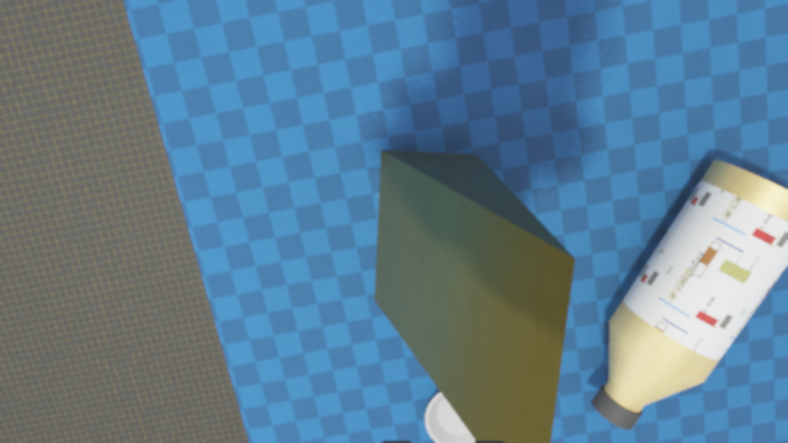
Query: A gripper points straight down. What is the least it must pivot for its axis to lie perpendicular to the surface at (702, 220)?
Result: 68°.
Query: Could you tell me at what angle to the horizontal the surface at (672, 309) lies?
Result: 42°.
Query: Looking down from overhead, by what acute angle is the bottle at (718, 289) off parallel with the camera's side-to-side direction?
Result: 63°.
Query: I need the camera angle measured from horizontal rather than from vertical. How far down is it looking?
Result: 75°.
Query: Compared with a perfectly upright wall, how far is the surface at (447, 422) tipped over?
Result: 89°.
